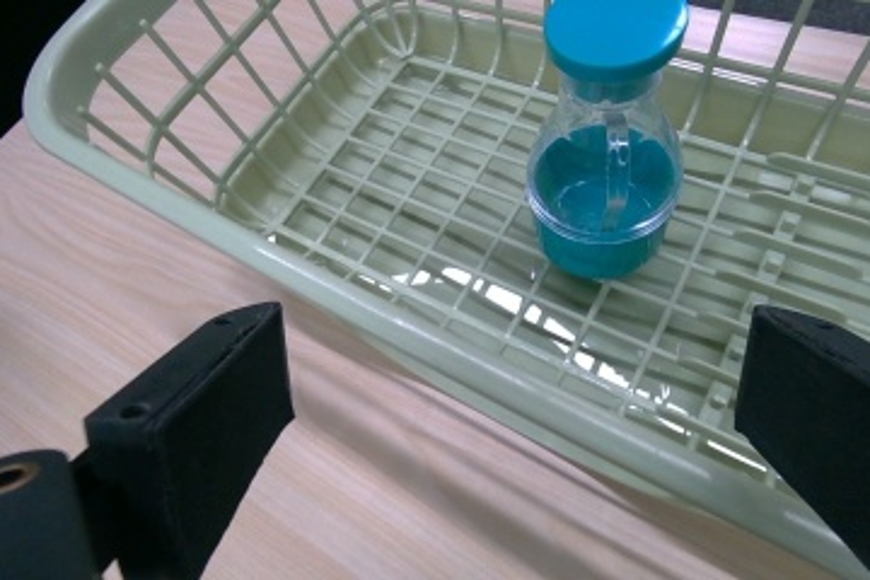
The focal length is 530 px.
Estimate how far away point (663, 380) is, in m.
0.234
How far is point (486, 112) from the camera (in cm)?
31.3
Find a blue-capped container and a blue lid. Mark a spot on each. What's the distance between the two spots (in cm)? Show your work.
Blue-capped container: pixel (605, 163), depth: about 18.6 cm
Blue lid: pixel (612, 37), depth: about 15.5 cm
Gap in the image plane: about 3.0 cm
Depth gap = 18.6 - 15.5 = 3.1 cm
Straight-line distance = sqrt(gap in the image plane^2 + depth gap^2) = sqrt(3.0^2 + 3.1^2) = 4.3 cm
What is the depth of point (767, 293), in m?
0.240
